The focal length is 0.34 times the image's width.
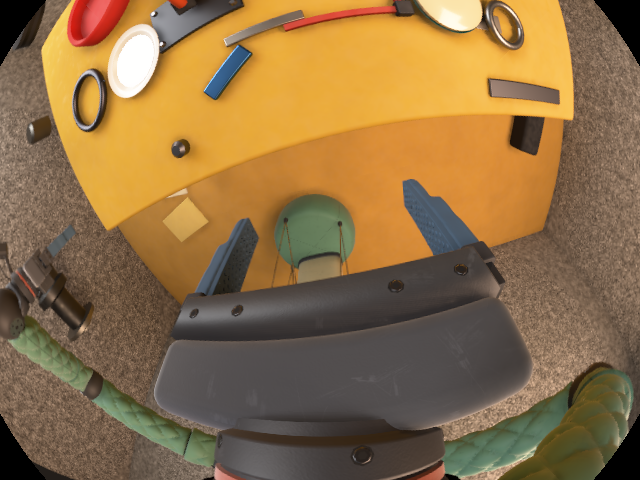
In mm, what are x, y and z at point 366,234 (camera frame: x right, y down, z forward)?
(339, -40, 1574)

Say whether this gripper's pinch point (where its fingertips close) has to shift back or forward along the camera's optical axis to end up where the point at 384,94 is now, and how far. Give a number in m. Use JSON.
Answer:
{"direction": "forward", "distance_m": 0.223}

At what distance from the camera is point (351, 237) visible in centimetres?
133.1

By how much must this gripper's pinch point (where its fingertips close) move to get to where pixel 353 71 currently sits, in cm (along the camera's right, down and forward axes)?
(6.4, -31.9, 19.6)

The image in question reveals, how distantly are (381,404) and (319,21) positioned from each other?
511 millimetres

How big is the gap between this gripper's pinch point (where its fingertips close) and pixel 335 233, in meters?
1.15

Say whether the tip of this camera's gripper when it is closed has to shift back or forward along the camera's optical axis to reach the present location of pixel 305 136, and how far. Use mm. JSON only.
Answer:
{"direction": "forward", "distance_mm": 285}

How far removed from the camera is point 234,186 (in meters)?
1.34

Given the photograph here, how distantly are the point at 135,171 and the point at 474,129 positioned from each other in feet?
5.69

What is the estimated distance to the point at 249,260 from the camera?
143mm

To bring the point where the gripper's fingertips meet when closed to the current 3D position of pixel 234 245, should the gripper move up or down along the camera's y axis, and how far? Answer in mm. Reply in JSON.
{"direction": "down", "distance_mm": 24}

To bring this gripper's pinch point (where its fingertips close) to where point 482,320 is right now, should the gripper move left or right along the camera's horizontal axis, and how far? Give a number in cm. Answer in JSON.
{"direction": "right", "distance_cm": 3.5}

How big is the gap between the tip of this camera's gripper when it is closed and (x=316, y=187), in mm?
1245

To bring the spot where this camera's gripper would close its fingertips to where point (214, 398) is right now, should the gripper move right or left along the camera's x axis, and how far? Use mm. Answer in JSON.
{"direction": "left", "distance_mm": 31}

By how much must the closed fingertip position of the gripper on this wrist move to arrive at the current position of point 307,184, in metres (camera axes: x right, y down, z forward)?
(-0.082, -0.326, 1.188)

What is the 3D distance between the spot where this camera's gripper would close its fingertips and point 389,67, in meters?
0.41

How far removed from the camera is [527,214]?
55.61 inches

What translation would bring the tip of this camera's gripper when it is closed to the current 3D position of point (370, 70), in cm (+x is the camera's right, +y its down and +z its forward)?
(9.8, -32.3, 19.3)

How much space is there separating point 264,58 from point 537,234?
270.3cm

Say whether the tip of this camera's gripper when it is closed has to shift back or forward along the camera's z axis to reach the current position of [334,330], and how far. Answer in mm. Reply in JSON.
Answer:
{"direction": "back", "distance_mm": 98}
